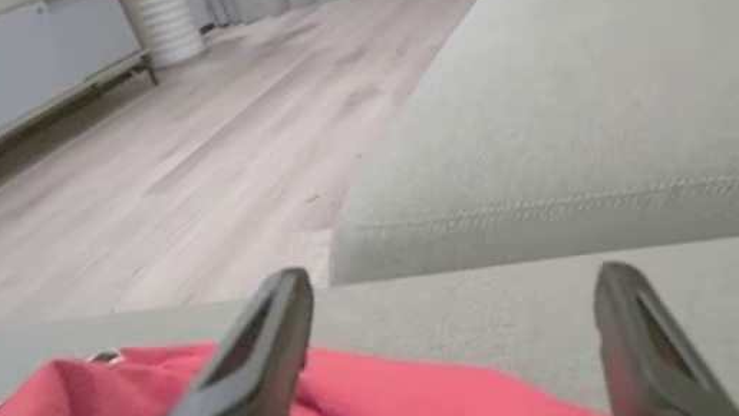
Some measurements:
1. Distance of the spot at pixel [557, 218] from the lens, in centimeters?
Roughly 50.5 centimeters
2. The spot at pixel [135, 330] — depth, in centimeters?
Roughly 45.6 centimeters
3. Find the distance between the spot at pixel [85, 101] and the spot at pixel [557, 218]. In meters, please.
Roughly 3.084 meters
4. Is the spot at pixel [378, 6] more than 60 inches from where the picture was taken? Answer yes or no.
Yes
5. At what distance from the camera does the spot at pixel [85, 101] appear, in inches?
Roughly 127.2 inches
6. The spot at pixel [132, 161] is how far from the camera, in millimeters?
Roughly 2205 millimeters
